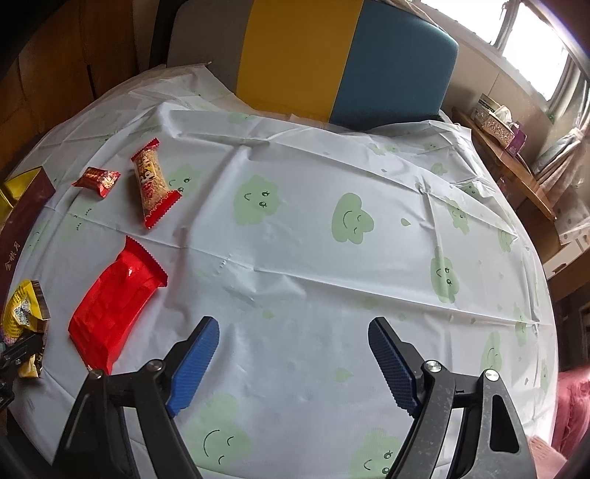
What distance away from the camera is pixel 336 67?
0.555 m

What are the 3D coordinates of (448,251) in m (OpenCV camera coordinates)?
(0.188, -0.007, 0.228)

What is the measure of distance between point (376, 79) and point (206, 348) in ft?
2.801

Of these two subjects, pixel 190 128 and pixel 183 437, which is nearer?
pixel 183 437

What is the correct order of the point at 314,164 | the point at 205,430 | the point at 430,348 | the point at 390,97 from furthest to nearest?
the point at 390,97 → the point at 314,164 → the point at 430,348 → the point at 205,430

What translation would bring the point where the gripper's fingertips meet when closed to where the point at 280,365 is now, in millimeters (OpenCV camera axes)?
(-10, 41, 20)

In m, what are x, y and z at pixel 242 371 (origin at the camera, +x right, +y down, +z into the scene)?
(-0.035, 0.080, 0.142)

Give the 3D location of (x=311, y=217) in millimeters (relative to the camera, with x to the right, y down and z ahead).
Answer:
(18, -38, 218)

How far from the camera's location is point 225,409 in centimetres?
12.5

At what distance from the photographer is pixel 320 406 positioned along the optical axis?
0.449 ft

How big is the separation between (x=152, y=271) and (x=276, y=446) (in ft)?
0.528

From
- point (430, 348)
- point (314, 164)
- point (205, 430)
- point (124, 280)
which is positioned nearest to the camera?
point (205, 430)

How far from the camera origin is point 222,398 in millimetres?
129

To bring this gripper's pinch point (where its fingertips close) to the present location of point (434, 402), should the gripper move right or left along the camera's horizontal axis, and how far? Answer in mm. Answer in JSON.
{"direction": "right", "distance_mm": 43}

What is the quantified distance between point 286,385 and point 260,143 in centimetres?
26.4

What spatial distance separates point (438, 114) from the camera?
0.575 m

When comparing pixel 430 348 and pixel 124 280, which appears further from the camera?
pixel 430 348

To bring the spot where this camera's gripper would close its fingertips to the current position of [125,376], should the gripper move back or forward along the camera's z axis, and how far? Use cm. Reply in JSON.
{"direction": "back", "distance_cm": 6.9}

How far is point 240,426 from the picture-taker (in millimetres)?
121

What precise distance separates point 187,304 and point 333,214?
0.161 meters

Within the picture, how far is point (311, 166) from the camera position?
0.255 meters

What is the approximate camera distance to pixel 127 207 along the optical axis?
0.190m

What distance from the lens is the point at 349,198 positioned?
240 mm

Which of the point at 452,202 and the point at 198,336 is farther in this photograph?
the point at 452,202

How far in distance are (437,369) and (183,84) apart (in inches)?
29.67

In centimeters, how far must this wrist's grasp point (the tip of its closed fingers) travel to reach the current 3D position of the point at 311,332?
4.3

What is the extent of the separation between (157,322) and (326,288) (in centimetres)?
13.9
